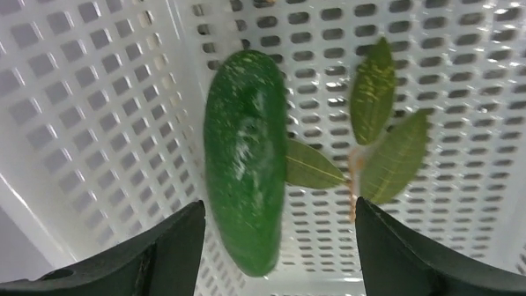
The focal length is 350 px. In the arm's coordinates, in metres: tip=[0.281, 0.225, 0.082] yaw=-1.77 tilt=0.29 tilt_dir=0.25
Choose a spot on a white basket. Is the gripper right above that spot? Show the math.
White basket: at (111, 51)
Going straight down, the gripper lands at: (295, 127)
Error right in the picture ≈ -0.075 m
Error up in the picture ≈ 0.056 m
Picture right, in the arm's axes = (cos(yaw), sin(yaw)) = (cos(-1.77), sin(-1.77)) = (-0.198, -0.980)
Picture up, in the arm's axes = (-sin(yaw), cos(yaw)) = (0.980, -0.198)
Move = error right × picture right + error up × picture up = -0.075 × (-0.198, -0.980) + 0.056 × (0.980, -0.198) = (0.070, 0.062) m
Target = tip + move = (0.281, 0.225) + (0.070, 0.062) = (0.351, 0.287) m
Length of the move = √(0.070² + 0.062²) = 0.094 m
Lined up (within 0.02 m)? 0.094 ≥ 0.02, so no
